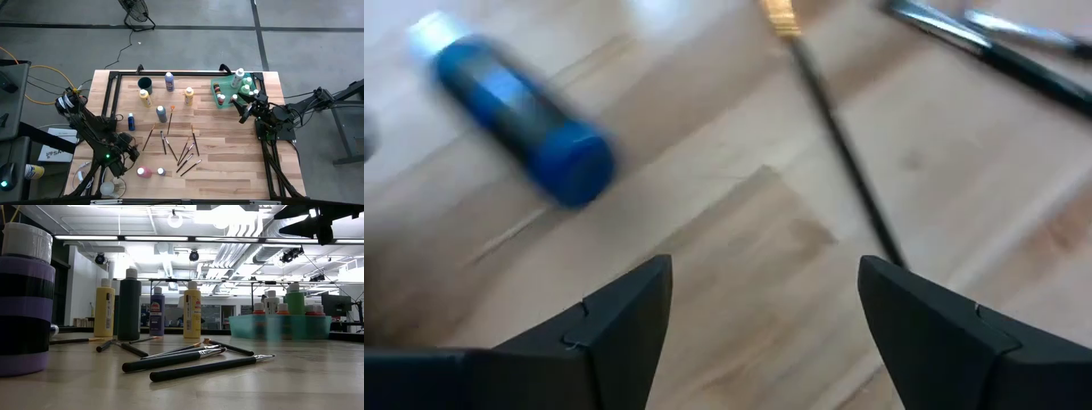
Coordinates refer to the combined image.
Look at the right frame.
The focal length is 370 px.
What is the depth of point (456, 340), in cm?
14.1
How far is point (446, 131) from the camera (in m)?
0.168
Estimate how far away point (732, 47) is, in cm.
17.9
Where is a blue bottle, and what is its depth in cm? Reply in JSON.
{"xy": [523, 120], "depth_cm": 13.8}
